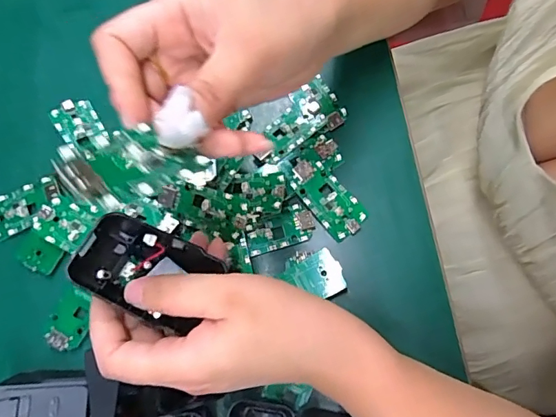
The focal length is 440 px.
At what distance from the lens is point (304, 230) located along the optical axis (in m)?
0.33

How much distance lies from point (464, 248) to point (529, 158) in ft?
0.40

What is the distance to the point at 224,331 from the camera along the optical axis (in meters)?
0.19

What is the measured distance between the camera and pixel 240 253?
315mm

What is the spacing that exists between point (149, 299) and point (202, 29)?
129 mm

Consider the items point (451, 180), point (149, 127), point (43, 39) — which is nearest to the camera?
point (149, 127)

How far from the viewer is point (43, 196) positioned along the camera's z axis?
0.34m

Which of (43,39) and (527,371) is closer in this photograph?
(527,371)

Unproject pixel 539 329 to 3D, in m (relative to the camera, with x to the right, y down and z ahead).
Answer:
(0.199, 0.092, 0.316)

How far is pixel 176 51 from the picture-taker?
0.22 m

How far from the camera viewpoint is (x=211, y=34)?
21.0cm

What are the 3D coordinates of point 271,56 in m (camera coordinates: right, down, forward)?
(-0.002, -0.070, 0.209)

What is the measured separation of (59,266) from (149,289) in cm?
15.3

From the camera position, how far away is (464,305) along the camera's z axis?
0.34 m

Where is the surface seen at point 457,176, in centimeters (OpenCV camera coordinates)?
(14.7, -2.5, 34.9)

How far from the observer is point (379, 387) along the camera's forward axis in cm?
20.9

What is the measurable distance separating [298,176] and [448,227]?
0.447ft

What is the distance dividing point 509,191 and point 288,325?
0.525 ft

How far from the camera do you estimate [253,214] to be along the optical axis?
0.32 metres

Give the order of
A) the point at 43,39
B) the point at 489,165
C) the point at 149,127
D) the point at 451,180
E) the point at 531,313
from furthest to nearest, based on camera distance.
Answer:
the point at 43,39 → the point at 451,180 → the point at 531,313 → the point at 489,165 → the point at 149,127

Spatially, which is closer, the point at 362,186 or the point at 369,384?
the point at 369,384

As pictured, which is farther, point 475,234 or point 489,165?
point 475,234

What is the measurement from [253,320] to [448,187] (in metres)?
0.23
